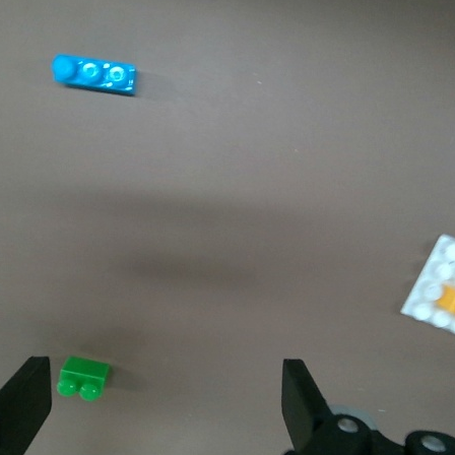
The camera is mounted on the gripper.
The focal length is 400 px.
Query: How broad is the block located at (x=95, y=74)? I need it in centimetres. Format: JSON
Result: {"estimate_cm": 3.7}
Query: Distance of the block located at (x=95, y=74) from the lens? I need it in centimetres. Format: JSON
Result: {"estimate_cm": 46.4}
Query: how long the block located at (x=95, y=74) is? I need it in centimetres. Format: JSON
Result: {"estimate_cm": 9.8}
